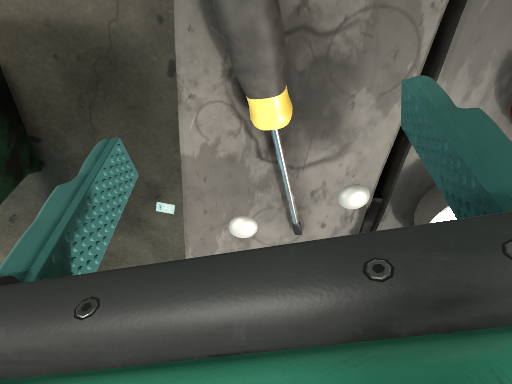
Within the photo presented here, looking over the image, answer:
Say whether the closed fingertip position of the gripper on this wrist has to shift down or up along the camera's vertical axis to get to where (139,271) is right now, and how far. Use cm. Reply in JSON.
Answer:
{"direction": "down", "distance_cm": 3.9}

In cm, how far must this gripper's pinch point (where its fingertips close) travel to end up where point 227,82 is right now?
9.9

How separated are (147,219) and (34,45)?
0.666 meters

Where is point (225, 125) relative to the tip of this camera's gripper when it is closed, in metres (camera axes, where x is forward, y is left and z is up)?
(0.105, 0.022, 0.021)

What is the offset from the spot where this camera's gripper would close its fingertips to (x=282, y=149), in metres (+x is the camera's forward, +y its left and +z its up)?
(0.101, -0.017, 0.004)

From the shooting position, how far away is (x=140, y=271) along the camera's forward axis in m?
0.070

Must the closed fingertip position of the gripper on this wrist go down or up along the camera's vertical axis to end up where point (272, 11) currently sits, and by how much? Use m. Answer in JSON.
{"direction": "up", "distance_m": 0.065}

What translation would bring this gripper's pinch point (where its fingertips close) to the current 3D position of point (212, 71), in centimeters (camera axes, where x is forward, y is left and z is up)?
(8.2, 2.8, 5.0)

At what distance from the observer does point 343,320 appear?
54 mm

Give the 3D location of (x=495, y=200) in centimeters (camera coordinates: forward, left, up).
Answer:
(8.2, -5.3, -0.2)

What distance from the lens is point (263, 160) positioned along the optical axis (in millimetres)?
273

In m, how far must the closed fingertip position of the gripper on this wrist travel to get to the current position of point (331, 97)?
0.109

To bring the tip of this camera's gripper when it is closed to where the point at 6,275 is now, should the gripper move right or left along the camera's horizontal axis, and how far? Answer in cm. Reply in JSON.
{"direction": "left", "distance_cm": 6.6}

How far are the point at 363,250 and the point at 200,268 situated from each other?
2.9cm

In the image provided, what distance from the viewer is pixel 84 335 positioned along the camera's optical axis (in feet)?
0.203

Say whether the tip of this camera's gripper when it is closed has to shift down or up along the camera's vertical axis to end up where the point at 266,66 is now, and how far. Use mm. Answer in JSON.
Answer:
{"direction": "up", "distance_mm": 43}

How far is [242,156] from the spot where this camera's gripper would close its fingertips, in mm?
121

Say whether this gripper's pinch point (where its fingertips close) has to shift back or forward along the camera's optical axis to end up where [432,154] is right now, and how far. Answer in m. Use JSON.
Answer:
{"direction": "back", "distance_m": 0.035}

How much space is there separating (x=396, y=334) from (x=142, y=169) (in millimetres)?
1281

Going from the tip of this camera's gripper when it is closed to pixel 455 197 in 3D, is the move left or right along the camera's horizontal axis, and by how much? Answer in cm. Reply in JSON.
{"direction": "right", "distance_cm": 5.5}
